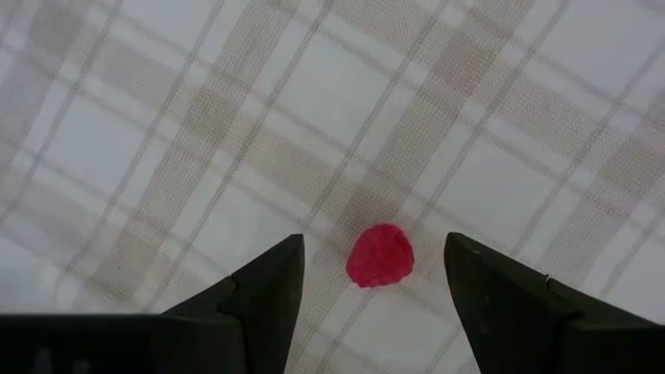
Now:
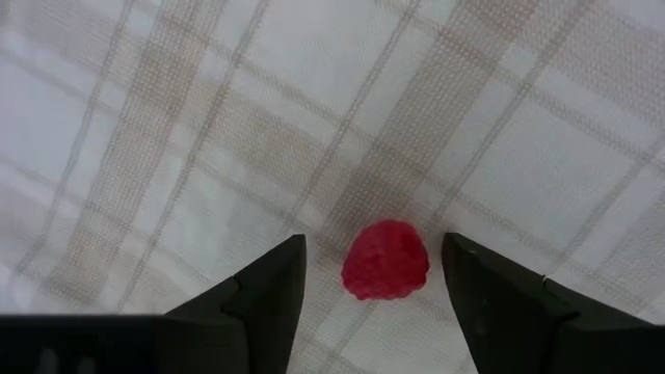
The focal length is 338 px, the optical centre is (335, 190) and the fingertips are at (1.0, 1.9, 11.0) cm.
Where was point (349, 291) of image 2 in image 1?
[352, 280]
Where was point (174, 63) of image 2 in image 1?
[220, 104]
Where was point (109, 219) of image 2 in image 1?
[152, 226]
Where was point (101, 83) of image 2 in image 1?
[160, 117]
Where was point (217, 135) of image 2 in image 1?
[250, 159]
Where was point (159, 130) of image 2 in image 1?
[203, 154]
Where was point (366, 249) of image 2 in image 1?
[366, 245]
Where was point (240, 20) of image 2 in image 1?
[275, 75]
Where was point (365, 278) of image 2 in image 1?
[365, 270]
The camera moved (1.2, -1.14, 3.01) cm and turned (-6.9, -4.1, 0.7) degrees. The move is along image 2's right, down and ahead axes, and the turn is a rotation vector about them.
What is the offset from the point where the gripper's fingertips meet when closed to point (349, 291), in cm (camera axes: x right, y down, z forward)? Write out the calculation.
Match in image 1: (352, 280)
Lens distortion: small
Without the rotation = (352, 280) rotated by (6.9, 4.1, -0.7) degrees = (377, 238)
Disparity in y = 238 - 291 = -53 px
Pixels from centre = 238 - 190 = 48 px
Depth = (focal length × move down - pixels from centre × move ahead) / disparity = (338 × (-1.14) - 48 × 3.01) / (-53) = (-385.32 - 144.48) / (-53) = -529.8 / (-53) = 10.0 cm
Right of the camera = (x - centre x) × depth / focal length = (349 - 335) × 10.0 / 338 = 0.4 cm
Down from the camera = (y - centre y) × depth / focal length = (291 - 190) × 10.0 / 338 = 3.0 cm
From the fingertips = (right, down, depth) - fingertips = (0.4, 3.0, 10.0) - (1.0, 1.9, 11.0) = (-0.6, 1.1, -1.0) cm
Between the fingers? yes
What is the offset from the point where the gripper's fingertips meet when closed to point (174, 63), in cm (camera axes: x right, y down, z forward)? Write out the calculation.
Match in image 1: (220, 104)
Lens distortion: small
Without the rotation = (220, 104) rotated by (6.9, 4.1, -0.7) degrees = (241, 63)
Disparity in x = 241 - 174 = 67 px
Pixels from centre = 241 - 335 = -94 px
Depth = (focal length × move right - pixels from centre × move ahead) / disparity = (338 × 1.2 - (-94) × 3.01) / 67 = (405.6 - (-282.94)) / 67 = 688.54 / 67 = 10.3 cm
Right of the camera = (x - centre x) × depth / focal length = (174 - 335) × 10.3 / 338 = -4.9 cm
Down from the camera = (y - centre y) × depth / focal length = (63 - 190) × 10.3 / 338 = -3.9 cm
From the fingertips = (right, down, depth) - fingertips = (-4.9, -3.9, 10.3) - (1.0, 1.9, 11.0) = (-5.9, -5.8, -0.7) cm
Between the fingers? no
